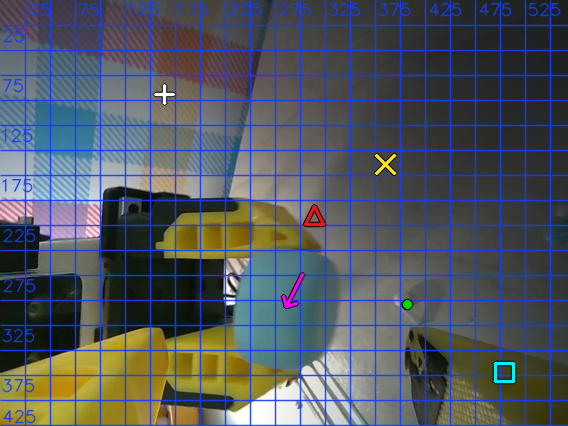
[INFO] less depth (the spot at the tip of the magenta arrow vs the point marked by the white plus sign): The spot at the tip of the magenta arrow.
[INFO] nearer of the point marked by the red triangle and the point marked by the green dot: The point marked by the green dot.
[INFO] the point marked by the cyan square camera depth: 7 cm.
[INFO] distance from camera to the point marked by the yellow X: 36 cm.
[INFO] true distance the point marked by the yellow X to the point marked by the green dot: 14 cm.
